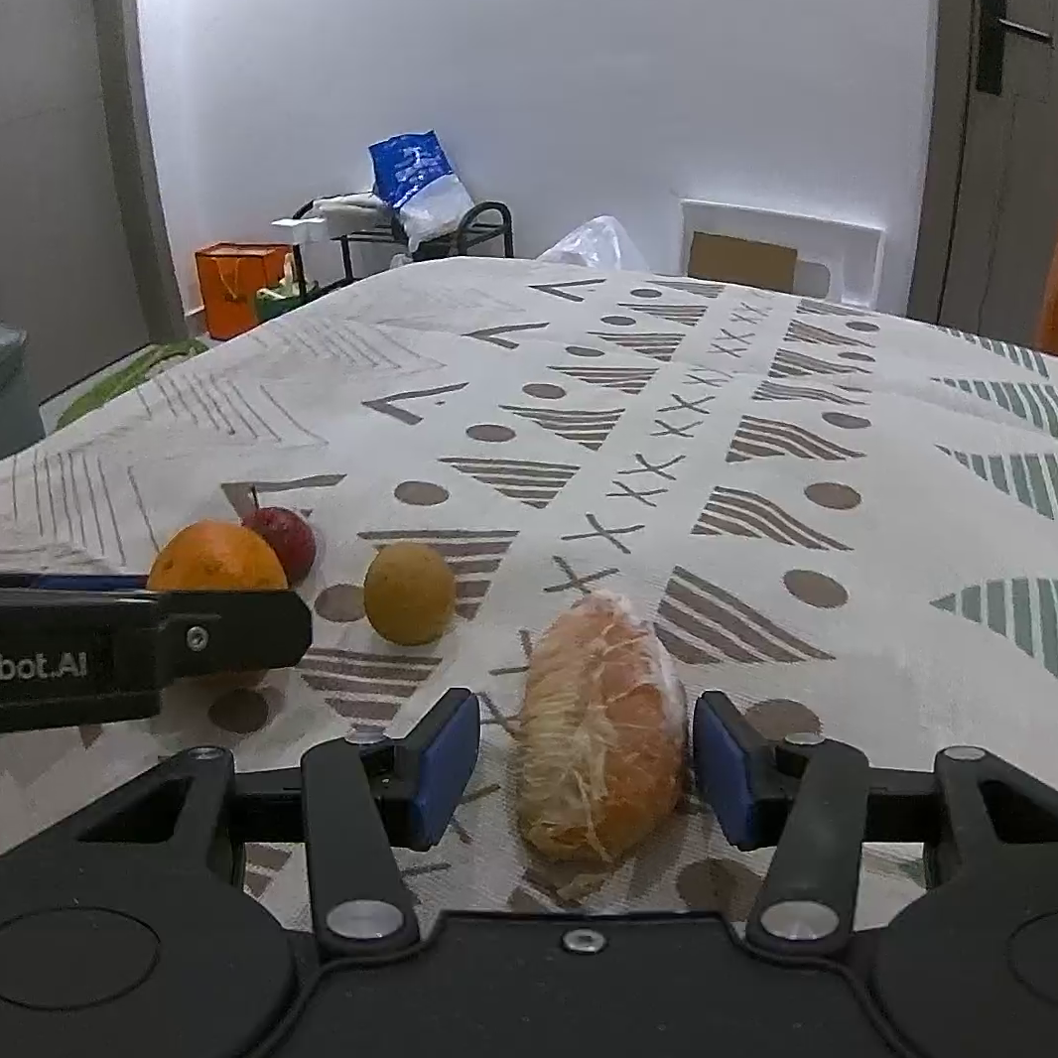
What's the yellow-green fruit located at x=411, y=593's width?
Best guess: 2.4 cm.
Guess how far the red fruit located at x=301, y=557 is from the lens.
It's about 20.8 cm away.
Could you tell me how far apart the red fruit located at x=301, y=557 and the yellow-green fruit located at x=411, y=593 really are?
roughly 4.6 cm
